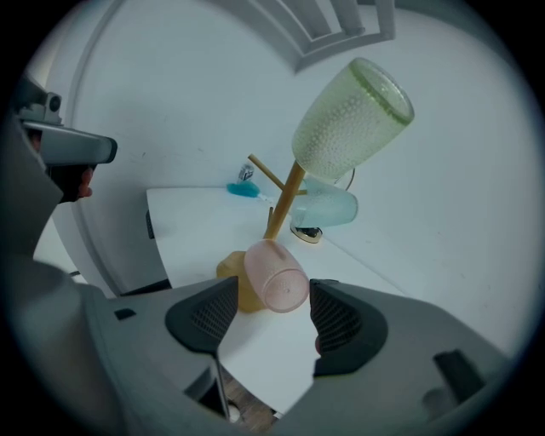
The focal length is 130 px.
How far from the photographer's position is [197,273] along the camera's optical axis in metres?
0.229

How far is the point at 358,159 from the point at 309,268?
1.173 feet

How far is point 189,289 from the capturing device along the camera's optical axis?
6.3 cm

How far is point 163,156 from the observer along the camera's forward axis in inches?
15.37

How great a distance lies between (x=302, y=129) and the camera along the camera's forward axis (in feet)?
0.349

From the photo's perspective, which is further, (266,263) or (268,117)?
(268,117)

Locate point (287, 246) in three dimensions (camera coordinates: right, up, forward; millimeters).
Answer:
(49, -114, 437)

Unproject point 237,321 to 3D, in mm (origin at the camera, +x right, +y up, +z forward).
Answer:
(-63, -187, 179)

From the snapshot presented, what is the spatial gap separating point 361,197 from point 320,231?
0.790 ft

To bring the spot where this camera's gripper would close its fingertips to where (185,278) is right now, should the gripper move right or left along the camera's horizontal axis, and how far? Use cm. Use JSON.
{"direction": "left", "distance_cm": 16.7}

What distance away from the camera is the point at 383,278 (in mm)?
445

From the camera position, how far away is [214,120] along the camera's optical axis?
46.0 centimetres

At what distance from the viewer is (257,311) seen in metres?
0.210

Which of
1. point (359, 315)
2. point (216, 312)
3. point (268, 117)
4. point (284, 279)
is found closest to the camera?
point (359, 315)

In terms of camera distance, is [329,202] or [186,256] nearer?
[329,202]

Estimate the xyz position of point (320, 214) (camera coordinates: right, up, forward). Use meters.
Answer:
(0.067, 0.000, 0.174)

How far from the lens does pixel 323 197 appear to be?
17.2 centimetres

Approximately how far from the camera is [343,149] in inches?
3.29

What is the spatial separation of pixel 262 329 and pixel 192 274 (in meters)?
0.172

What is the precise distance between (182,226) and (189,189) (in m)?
0.285

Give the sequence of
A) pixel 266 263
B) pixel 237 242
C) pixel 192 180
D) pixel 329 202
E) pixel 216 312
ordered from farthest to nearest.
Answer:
pixel 192 180 > pixel 237 242 > pixel 329 202 > pixel 266 263 > pixel 216 312

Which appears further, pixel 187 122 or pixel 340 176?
pixel 187 122

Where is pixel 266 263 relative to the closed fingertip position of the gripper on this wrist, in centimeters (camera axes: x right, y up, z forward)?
(0.0, -0.4, 3.6)

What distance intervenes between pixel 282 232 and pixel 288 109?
0.694 m

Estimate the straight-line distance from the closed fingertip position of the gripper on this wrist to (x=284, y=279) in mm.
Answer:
28

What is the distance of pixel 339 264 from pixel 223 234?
0.433 meters

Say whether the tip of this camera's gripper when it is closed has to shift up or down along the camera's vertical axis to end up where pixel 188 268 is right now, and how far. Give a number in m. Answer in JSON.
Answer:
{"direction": "down", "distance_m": 0.062}
